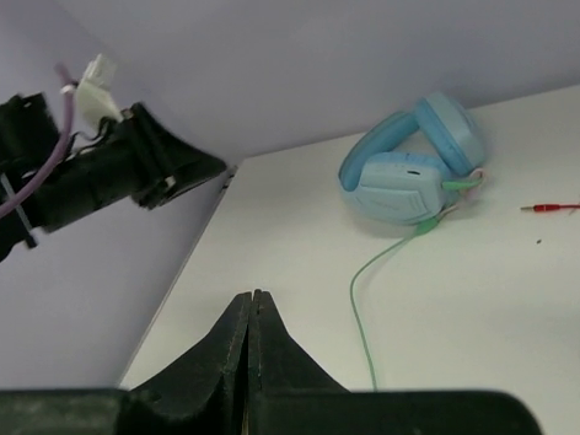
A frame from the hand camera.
In terms of distance to the camera, which is greater: the point at column 218, row 239 or the point at column 245, row 356? Answer: The point at column 218, row 239
So how far away from us is the point at column 117, row 310 in this picture? Answer: Roughly 88.7 centimeters
i need the depth for the point at column 388, row 254 Answer: Roughly 61.1 centimeters
Please estimate how far the point at column 272, row 90 lies from the point at column 569, row 311. Answer: Roughly 57.4 centimeters
What is the distance between the camera and the point at column 569, row 311? Answer: Roughly 43.5 centimeters
